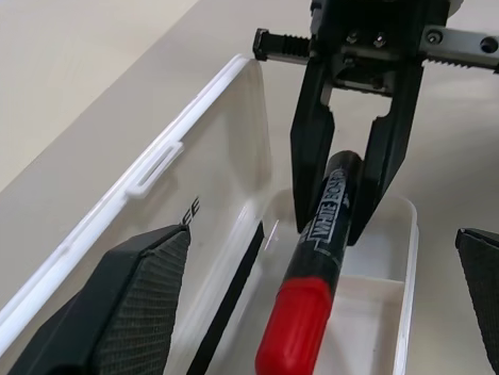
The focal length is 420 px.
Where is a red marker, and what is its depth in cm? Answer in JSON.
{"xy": [295, 328], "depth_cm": 11.8}
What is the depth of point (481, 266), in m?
0.092
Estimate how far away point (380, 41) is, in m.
0.155
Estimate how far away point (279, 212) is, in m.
0.280
